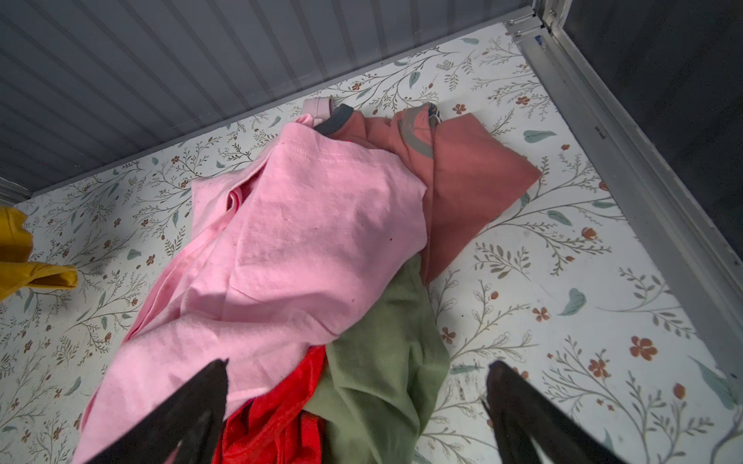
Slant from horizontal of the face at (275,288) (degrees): 21
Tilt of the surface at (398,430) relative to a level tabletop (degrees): 70
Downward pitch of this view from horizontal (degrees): 62
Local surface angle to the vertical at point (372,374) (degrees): 58
